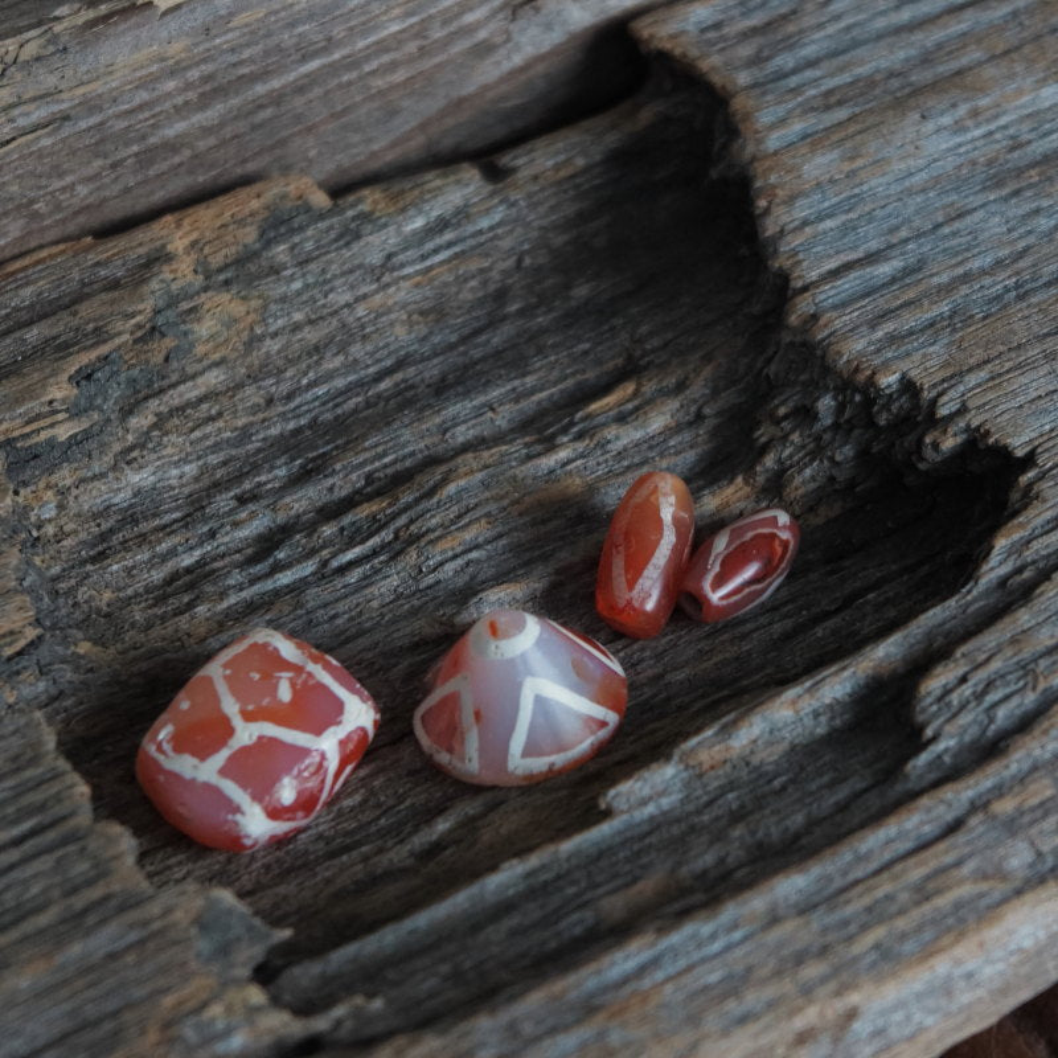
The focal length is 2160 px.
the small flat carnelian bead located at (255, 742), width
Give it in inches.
0.5 in

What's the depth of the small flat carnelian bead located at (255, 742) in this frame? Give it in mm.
139 mm

